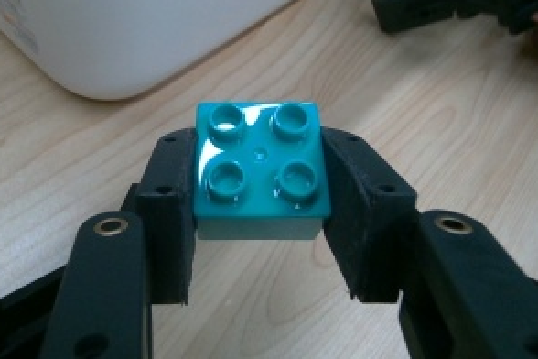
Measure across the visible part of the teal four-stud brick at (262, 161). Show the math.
Actual span ≈ 3.5 cm
Edge pixels: (262, 103), (262, 239)
Span in pixels = 239 − 103 = 136 px
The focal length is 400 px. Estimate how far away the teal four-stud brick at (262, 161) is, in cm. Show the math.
Distance = focal length × actual span ÷ span in pixels = 400 × 3.5 ÷ 136 = 10.3 cm
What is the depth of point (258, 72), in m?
0.21
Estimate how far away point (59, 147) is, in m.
0.17
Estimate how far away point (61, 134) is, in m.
0.18
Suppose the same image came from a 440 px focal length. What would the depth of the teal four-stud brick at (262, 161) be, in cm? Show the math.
Distance = focal length × actual span ÷ span in pixels = 440 × 3.5 ÷ 136 = 11.3 cm
